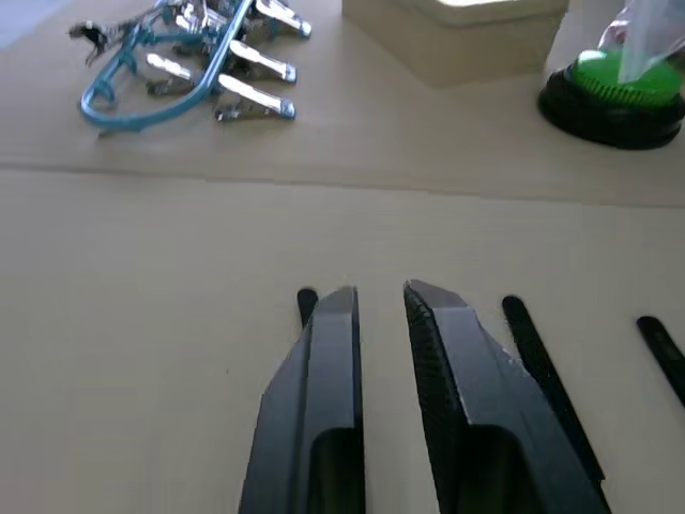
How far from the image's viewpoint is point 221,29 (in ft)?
1.053

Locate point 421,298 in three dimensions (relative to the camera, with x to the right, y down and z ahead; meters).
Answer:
(0.016, 0.009, 0.084)

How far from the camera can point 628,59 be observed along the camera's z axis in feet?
0.856

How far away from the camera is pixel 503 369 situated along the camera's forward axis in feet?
0.216

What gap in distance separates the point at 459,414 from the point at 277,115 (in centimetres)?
27.6

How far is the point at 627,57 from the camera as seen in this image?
260mm

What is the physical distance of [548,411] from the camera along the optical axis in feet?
0.200

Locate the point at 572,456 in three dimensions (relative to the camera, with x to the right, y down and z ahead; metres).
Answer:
(0.031, 0.027, 0.056)

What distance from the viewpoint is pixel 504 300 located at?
19.7 centimetres

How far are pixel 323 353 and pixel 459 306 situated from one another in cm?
2.7

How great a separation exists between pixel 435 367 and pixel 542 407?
0.017 m

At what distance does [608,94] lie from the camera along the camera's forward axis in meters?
0.286

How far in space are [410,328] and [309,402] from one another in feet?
0.113

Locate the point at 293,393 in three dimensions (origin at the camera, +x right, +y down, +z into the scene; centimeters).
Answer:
(-0.8, 2.1, 6.5)

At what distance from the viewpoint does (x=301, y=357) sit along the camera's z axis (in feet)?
0.232

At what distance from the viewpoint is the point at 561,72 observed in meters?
0.311
